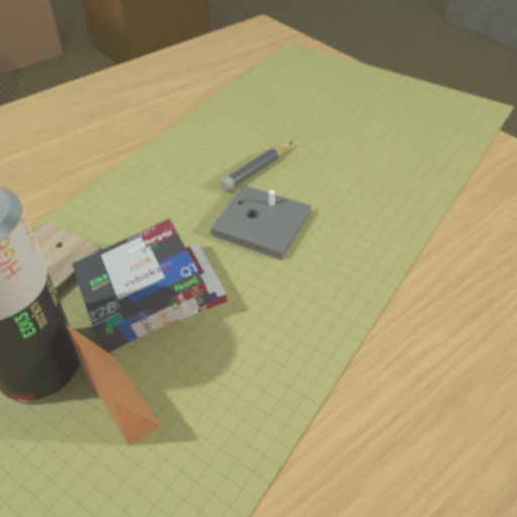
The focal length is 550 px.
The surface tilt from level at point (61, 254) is 0 deg.
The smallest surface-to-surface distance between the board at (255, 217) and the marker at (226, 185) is 0.3 inches.
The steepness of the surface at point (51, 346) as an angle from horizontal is 90 deg.
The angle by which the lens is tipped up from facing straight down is 43 deg.
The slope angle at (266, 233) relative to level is 0 deg.
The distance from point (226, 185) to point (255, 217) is 1.6 inches.
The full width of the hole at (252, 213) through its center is 0.4 inches.
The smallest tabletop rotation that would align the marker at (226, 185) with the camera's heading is 43 deg.
